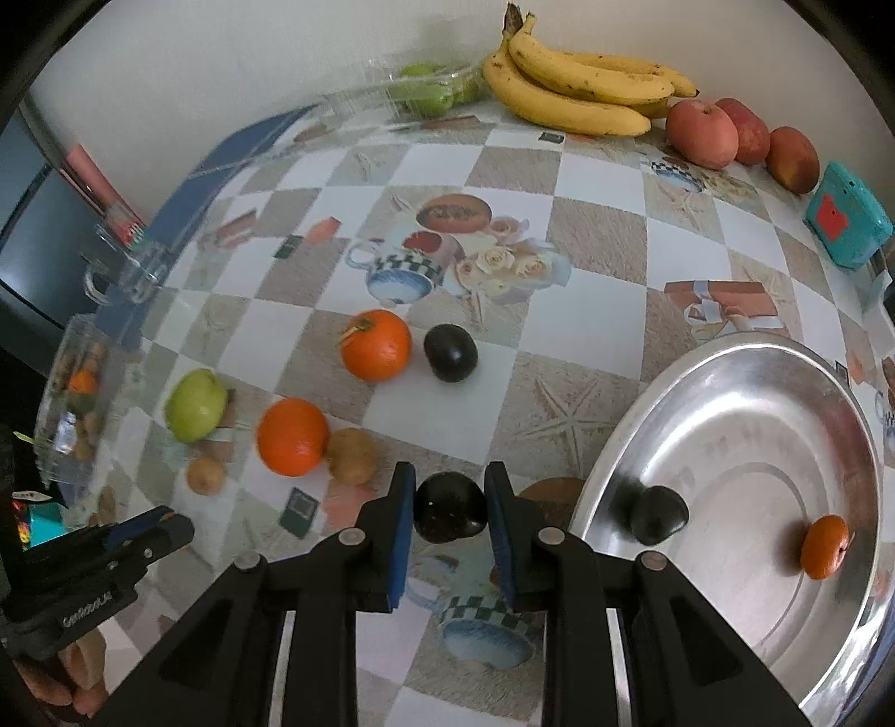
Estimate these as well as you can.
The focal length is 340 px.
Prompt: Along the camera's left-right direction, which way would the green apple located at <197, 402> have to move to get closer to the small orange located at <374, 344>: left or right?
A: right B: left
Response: A

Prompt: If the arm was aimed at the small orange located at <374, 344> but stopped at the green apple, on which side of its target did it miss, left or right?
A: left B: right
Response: A

